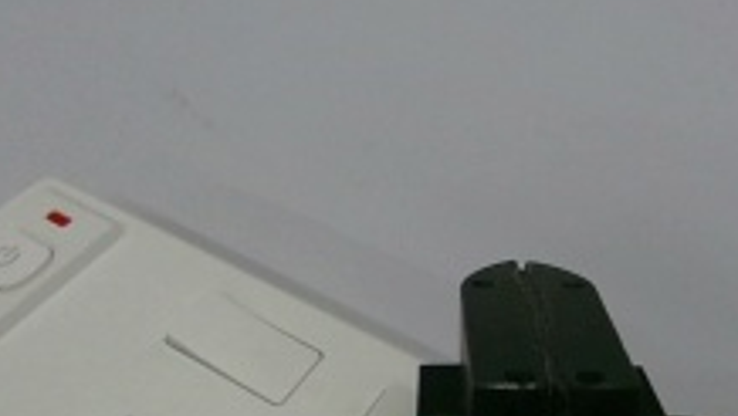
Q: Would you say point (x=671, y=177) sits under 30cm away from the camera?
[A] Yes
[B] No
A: A
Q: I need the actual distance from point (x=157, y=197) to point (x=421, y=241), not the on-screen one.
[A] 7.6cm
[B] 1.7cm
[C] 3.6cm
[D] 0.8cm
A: A
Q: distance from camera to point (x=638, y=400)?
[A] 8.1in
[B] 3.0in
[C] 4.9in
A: B
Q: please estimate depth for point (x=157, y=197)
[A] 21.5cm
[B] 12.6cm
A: A
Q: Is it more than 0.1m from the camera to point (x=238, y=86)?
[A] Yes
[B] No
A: A
